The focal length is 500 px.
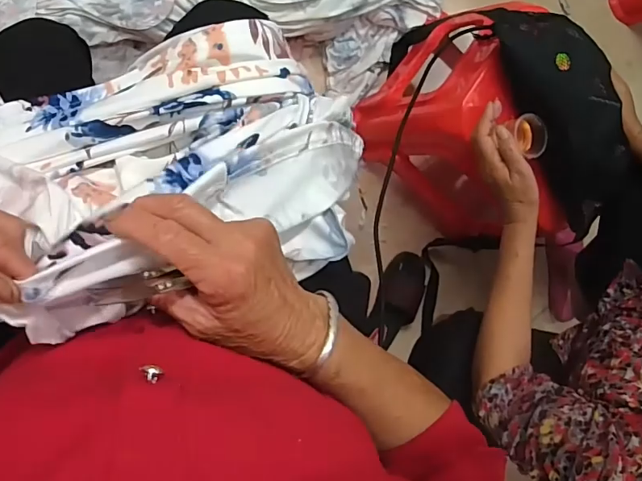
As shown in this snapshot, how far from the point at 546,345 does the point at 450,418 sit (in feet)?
1.31

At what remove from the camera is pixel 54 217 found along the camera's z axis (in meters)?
0.29

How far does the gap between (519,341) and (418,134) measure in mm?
330

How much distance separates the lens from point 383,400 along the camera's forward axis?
31.8 cm

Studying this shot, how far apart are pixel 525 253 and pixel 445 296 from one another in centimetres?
41.3

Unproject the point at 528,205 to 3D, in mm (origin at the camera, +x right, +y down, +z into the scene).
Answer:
(238, -38, 527)

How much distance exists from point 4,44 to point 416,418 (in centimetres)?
46.6

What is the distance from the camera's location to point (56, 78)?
0.37m

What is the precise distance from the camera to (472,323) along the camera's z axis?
0.62 metres

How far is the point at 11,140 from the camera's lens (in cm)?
32.3

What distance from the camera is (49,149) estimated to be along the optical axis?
32.4cm

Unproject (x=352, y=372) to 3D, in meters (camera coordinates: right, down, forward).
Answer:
(0.022, 0.084, 0.310)

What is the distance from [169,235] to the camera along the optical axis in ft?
0.79

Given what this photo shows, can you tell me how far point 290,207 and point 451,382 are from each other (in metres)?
0.36

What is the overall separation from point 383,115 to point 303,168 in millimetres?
433

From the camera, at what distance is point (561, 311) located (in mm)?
999

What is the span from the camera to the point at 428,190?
2.624ft

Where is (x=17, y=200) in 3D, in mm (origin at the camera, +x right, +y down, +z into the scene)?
(-217, -30, 309)
